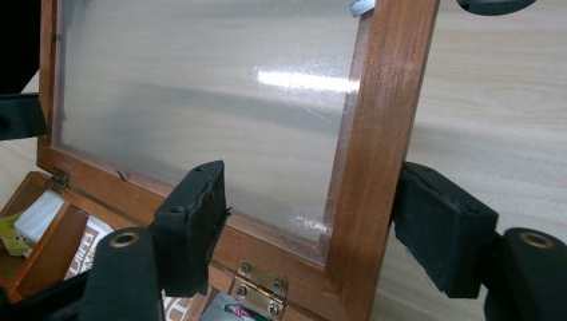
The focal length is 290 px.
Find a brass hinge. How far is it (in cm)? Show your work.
Position in the image: (258, 288)
Opposite edges: (234, 279), (284, 302)
Size in pixels = sqrt((284 - 234)**2 + (302 - 279)**2) = 55 px
Actual size ~ 2.3 cm
Distance from the camera = focal length * actual size / size in pixels = 290 * 2.3 / 55 = 12.1 cm
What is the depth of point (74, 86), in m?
0.364
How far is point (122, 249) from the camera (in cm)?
6.1
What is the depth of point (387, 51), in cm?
8.2
